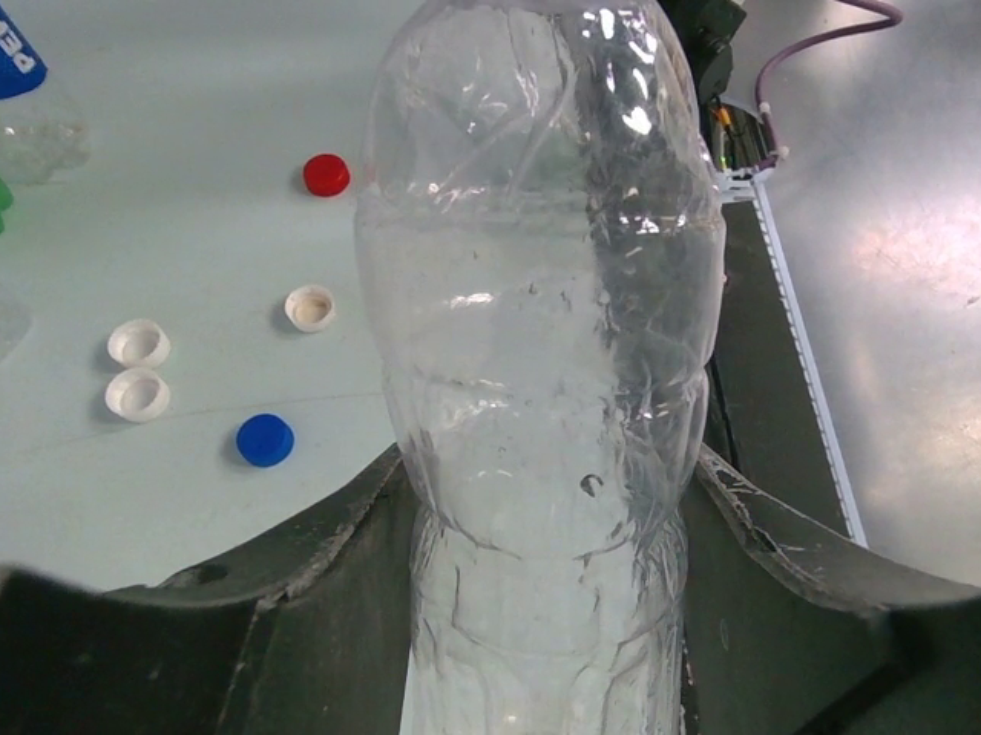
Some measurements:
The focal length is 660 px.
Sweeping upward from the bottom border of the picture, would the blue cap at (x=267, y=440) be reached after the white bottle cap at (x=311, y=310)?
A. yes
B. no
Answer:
B
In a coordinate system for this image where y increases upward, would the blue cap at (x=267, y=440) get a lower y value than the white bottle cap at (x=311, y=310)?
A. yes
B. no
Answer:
A
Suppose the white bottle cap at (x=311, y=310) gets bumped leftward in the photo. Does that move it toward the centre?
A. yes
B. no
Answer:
B
